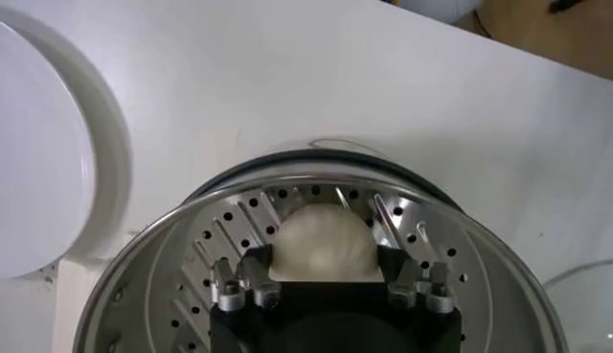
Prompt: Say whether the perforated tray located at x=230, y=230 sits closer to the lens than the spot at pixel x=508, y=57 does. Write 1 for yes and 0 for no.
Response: 1

